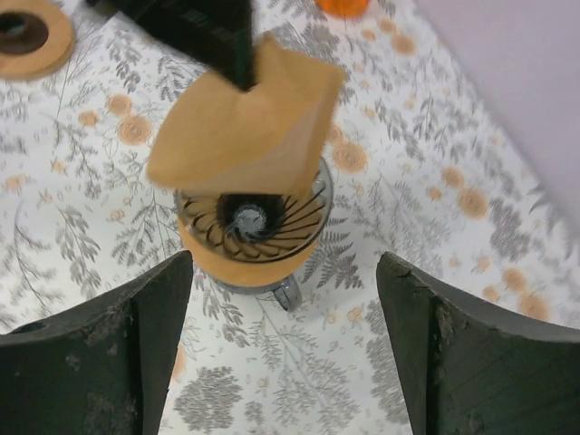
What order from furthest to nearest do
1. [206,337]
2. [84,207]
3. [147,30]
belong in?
[84,207] > [206,337] > [147,30]

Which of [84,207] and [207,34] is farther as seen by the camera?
[84,207]

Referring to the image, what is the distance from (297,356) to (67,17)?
0.500m

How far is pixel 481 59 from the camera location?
504mm

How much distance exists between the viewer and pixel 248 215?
0.318 m

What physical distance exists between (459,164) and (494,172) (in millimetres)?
51

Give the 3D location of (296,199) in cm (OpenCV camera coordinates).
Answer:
(0.7, -1.5, 28.9)

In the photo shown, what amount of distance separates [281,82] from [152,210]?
0.252 metres

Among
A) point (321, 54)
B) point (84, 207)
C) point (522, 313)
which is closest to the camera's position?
point (84, 207)

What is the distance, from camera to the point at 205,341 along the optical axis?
1.181 ft

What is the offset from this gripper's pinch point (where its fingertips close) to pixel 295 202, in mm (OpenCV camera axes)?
(8, -31, 140)

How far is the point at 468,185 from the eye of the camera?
469 millimetres

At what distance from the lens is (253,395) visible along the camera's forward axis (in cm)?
35.0

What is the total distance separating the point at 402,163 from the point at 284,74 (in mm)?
305

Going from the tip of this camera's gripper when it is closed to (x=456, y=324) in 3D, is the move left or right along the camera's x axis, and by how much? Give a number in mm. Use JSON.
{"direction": "right", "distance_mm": 41}

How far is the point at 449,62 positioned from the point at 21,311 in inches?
24.88

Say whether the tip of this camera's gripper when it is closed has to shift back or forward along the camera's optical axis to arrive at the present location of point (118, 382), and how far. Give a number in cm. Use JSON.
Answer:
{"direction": "back", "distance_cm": 6.4}

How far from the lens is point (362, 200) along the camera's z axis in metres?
0.438

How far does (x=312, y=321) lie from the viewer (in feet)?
1.254

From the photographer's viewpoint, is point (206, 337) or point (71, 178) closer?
point (206, 337)

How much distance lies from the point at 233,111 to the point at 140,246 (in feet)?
0.758

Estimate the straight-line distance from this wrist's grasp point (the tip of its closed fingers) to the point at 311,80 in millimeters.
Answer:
99

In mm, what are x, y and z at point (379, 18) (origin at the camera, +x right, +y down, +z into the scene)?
(140, -308, 542)

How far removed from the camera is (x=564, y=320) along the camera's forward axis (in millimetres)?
428

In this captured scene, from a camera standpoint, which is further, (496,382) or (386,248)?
(386,248)

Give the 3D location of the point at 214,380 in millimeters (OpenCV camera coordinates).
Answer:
(-73, 160, 349)

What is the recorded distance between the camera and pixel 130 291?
0.330 feet
